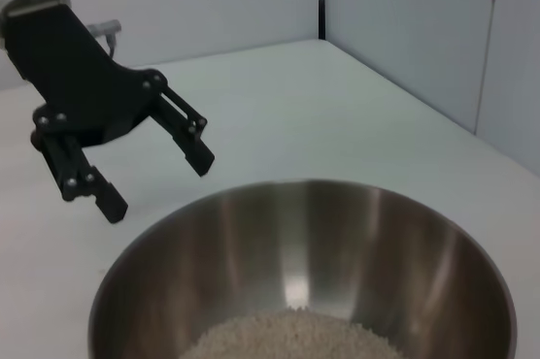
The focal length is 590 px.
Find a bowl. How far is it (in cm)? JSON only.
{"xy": [304, 231], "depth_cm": 43.4}
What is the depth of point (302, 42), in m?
0.938
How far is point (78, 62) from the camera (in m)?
0.384
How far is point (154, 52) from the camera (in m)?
0.857
